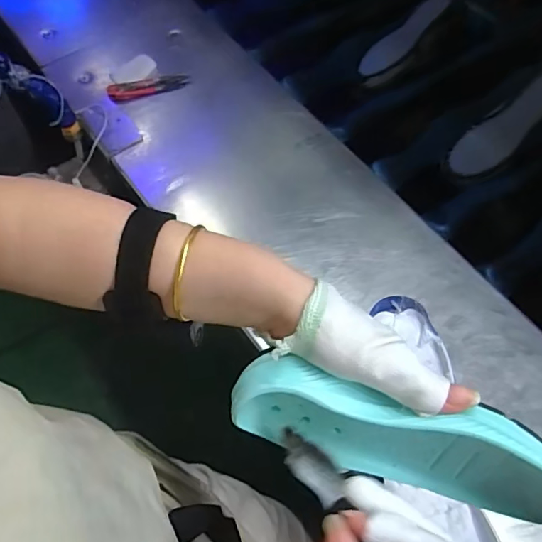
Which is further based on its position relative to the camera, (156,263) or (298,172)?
(298,172)

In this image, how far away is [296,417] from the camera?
0.321 meters

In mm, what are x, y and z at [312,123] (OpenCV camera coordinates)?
(51, -181, 619)

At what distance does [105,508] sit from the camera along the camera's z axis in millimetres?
235

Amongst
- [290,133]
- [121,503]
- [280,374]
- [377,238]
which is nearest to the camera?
[121,503]

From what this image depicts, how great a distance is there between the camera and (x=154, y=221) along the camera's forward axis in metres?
0.311

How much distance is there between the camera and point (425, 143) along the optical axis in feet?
2.196

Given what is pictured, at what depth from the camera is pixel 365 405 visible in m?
0.282

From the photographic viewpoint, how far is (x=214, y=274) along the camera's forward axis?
29.5 centimetres

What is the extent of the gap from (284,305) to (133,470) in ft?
0.417

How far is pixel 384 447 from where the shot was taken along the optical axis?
314 mm

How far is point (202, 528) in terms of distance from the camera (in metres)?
0.379

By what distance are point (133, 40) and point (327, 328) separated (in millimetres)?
600

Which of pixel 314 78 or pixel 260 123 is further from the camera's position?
pixel 314 78

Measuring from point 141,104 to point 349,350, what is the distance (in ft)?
1.623

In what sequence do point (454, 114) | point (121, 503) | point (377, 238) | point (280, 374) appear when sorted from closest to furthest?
point (121, 503), point (280, 374), point (377, 238), point (454, 114)

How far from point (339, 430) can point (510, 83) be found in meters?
0.585

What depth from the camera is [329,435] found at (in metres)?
0.318

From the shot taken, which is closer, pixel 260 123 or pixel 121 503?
pixel 121 503

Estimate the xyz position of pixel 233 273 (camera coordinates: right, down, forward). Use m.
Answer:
(-0.022, 0.001, 0.293)

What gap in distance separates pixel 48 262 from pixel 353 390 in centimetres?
19.6

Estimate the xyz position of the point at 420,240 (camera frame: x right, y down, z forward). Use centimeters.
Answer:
(16.0, -3.3, 53.8)

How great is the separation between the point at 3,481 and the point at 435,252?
45.1 centimetres
